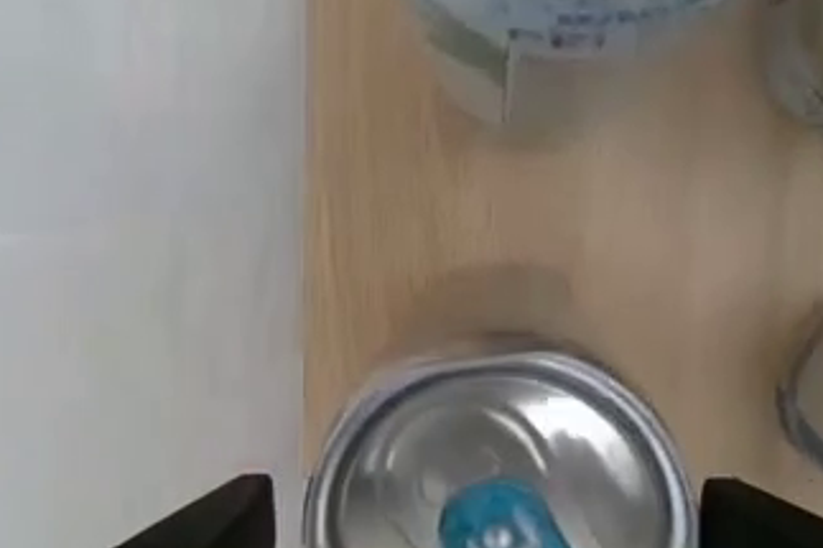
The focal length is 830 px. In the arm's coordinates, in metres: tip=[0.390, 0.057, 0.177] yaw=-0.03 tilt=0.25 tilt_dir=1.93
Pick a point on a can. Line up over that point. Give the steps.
Can: pixel (498, 508)
Spot straight below the gripper: (495, 511)
Offset right in the picture ≈ 0.001 m
Offset up in the picture ≈ 0.001 m
Picture right, in the arm's axes = (cos(yaw), sin(yaw)) = (cos(-0.03), sin(-0.03)) = (1.000, -0.030)
Picture up, in the arm's axes = (-sin(yaw), cos(yaw)) = (0.030, 1.000)
Move = offset right × picture right + offset up × picture up = 0.001 × (1.000, -0.030) + 0.001 × (0.030, 1.000) = (0.001, 0.001) m
Goal = tip + move = (0.390, 0.057) + (0.001, 0.001) = (0.391, 0.058) m
Length of the move = √(0.001² + 0.001²) = 0.001 m
Lined up already (within 0.02 m)? 0.001 < 0.02, so yes
